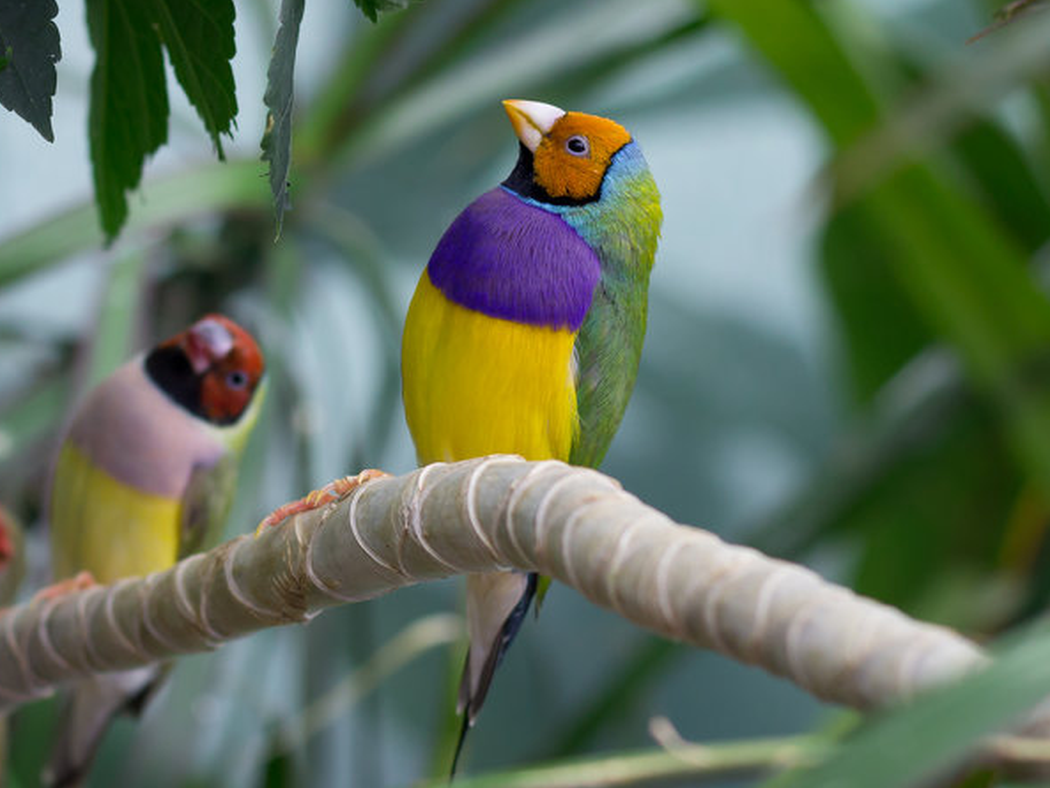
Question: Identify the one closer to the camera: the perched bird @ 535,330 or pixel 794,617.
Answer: pixel 794,617

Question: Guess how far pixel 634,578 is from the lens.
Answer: about 28.7 cm

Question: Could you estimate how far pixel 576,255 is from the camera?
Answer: about 38.4 cm

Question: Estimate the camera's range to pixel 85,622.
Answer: about 39.0 cm

